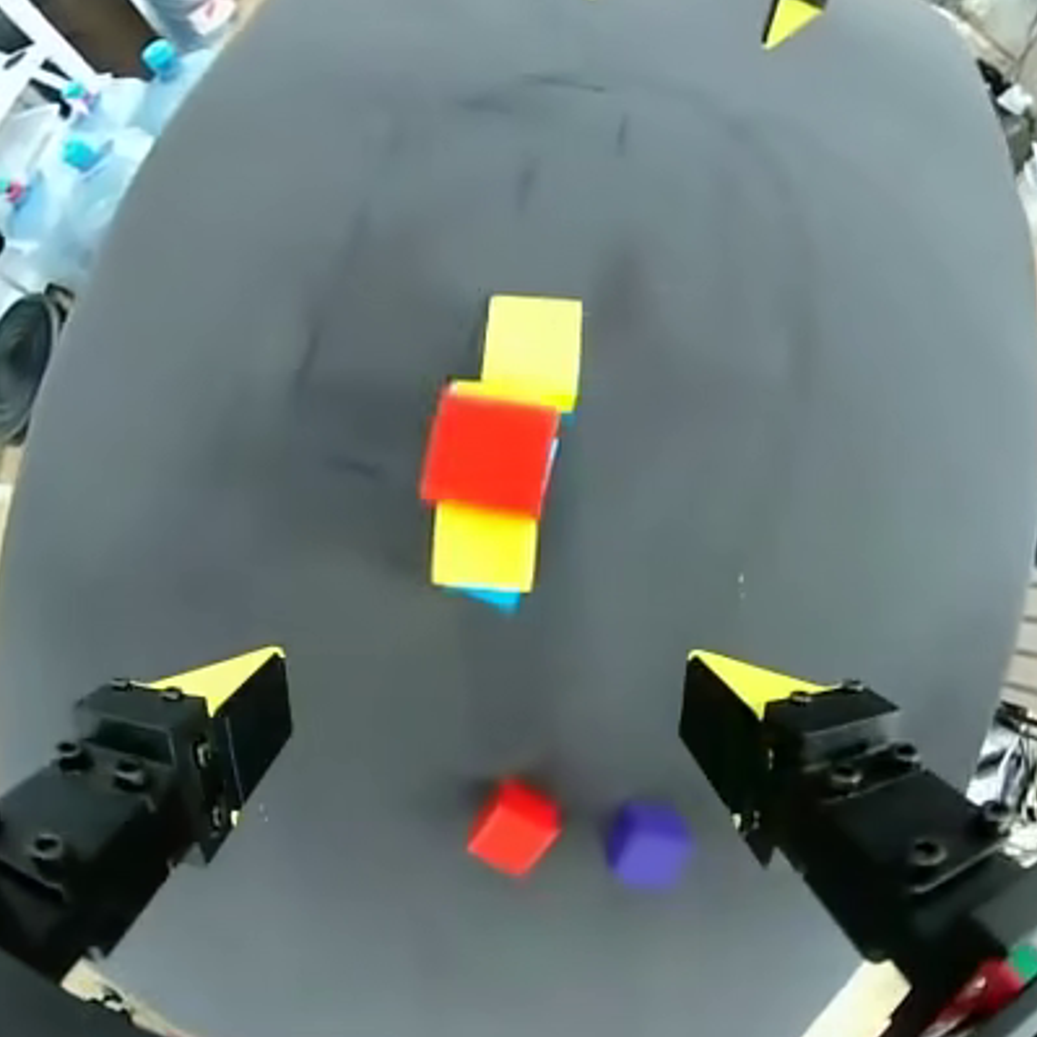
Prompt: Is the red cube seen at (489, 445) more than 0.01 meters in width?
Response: Yes.

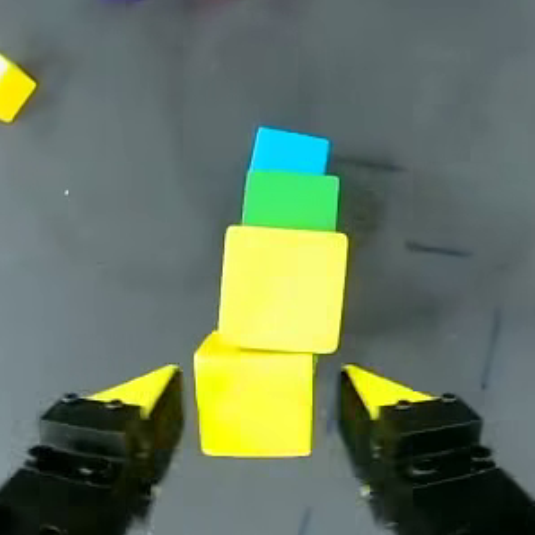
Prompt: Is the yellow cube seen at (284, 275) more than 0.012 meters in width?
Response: Yes.

